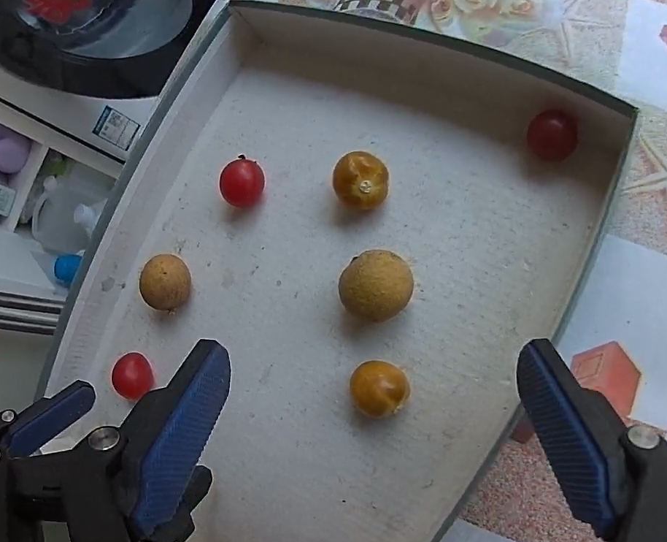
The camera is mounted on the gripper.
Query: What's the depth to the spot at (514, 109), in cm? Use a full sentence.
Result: Looking through the camera, the spot at (514, 109) is about 16.4 centimetres away.
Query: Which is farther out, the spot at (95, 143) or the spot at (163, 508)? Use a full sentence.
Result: Of the spot at (95, 143) and the spot at (163, 508), the camera is farther from the spot at (95, 143).
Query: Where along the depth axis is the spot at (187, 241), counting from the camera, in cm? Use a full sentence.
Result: The distance between the lens and the spot at (187, 241) is 22.5 centimetres.
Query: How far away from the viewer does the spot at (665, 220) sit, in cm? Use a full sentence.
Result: The distance from the camera to the spot at (665, 220) is 14.0 centimetres.
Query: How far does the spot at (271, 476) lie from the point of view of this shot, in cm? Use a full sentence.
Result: Seen from the camera, the spot at (271, 476) lies at a depth of 18.4 centimetres.
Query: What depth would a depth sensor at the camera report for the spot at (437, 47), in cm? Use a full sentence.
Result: The range from the camera to the spot at (437, 47) is 16.1 centimetres.
